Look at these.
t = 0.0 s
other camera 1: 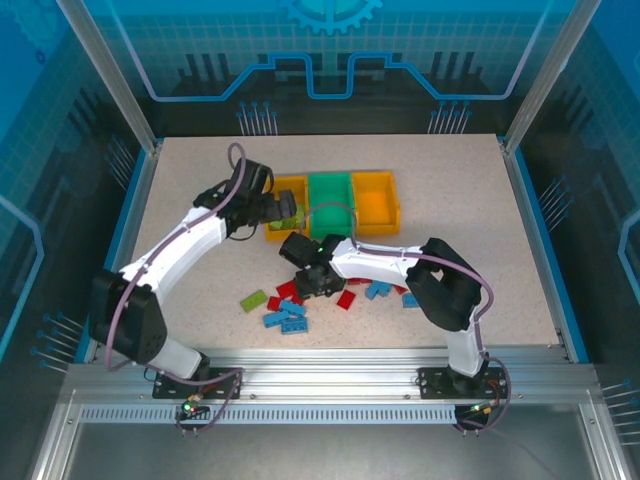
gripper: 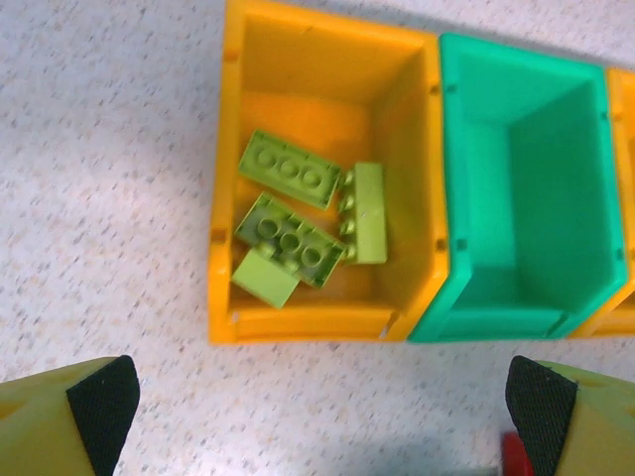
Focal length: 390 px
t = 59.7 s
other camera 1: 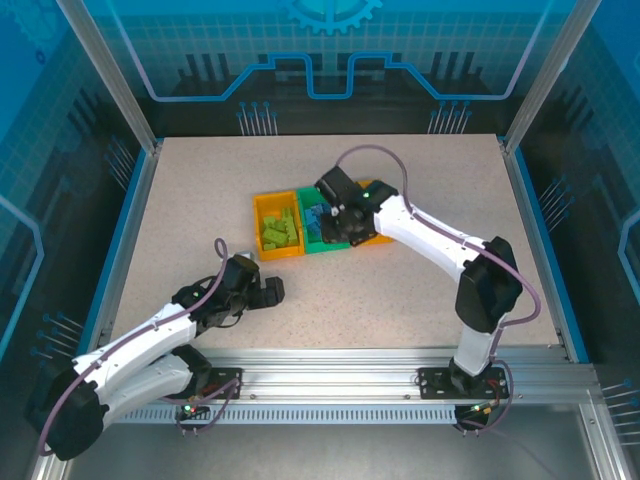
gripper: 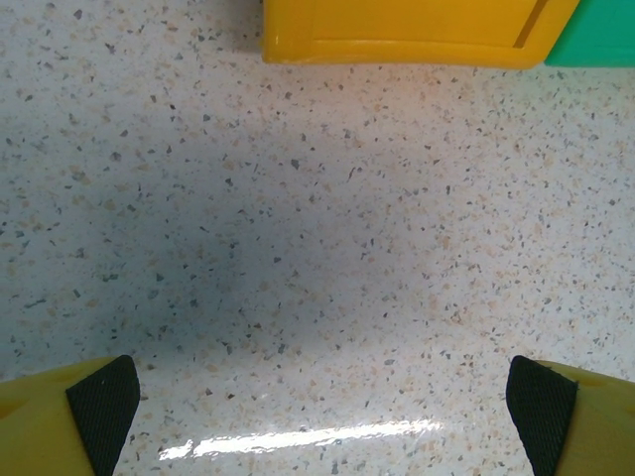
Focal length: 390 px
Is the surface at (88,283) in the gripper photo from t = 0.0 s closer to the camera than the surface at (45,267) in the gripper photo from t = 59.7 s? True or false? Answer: False.
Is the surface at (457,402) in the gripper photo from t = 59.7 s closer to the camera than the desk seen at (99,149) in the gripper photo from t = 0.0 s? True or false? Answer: True.
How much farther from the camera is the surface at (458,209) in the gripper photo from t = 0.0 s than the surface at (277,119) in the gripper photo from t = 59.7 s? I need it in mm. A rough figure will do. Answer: 46
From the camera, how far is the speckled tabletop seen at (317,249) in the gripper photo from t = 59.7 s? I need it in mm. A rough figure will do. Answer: 159
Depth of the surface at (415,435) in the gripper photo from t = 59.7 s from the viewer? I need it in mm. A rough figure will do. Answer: 166
